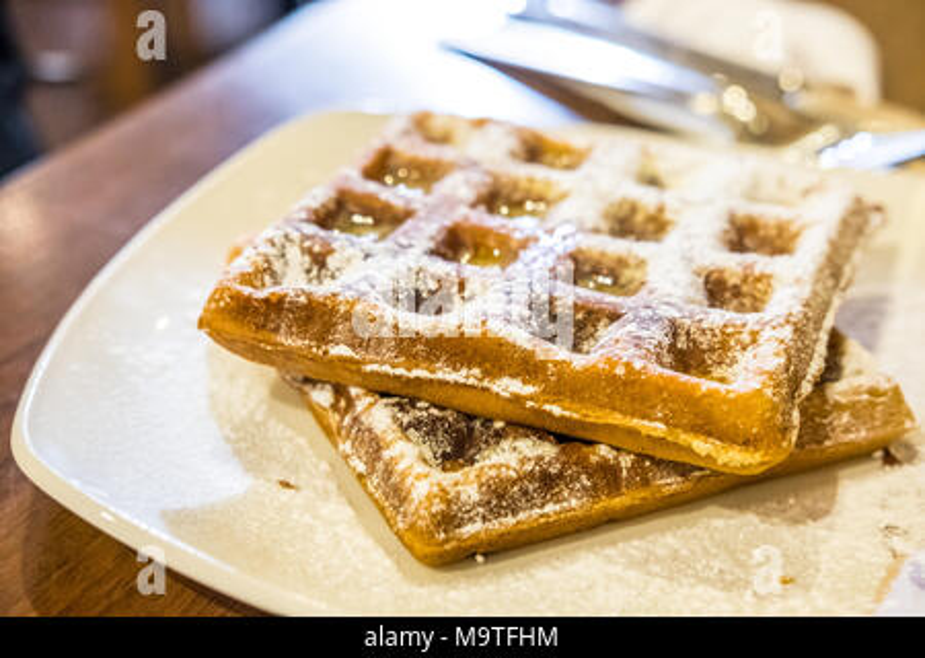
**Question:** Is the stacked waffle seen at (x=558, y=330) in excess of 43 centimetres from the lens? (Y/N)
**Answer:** N

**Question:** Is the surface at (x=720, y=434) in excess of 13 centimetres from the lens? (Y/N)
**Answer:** Y

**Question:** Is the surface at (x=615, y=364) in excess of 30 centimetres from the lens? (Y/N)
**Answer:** N

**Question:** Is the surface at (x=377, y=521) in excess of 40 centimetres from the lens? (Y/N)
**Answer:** N

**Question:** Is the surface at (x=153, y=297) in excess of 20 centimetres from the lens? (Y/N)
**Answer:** Y

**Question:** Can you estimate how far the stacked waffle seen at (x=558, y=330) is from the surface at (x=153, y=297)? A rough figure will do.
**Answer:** About 10 centimetres.

